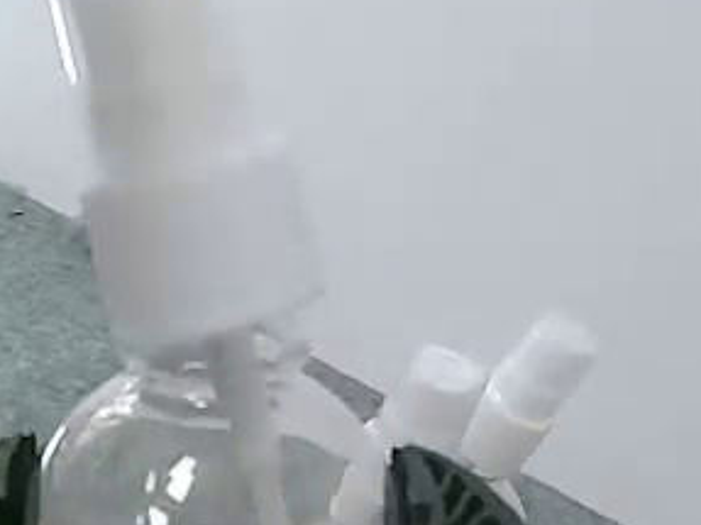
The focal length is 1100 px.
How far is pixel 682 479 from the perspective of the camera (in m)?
0.49

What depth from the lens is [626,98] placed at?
47.5cm

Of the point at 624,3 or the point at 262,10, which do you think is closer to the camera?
the point at 624,3

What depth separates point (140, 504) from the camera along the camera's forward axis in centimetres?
10.6

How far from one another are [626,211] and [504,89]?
0.246 feet

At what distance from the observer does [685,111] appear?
1.527 ft

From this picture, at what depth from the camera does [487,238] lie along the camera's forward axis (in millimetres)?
515

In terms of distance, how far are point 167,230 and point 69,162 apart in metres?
0.56

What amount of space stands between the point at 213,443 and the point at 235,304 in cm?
1.7

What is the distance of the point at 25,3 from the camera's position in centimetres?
62.5

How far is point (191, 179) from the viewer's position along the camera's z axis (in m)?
0.10

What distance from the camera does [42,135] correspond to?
637 mm

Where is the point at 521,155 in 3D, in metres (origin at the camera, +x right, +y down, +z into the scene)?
(0.075, -0.048, 0.500)

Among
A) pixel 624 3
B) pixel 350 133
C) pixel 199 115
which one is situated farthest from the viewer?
pixel 350 133

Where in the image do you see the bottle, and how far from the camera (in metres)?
(157, 511), 0.106 metres

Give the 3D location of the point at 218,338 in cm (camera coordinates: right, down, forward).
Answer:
(-1.2, 0.7, 10.0)

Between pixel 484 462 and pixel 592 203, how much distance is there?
232mm

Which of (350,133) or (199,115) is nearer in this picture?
(199,115)
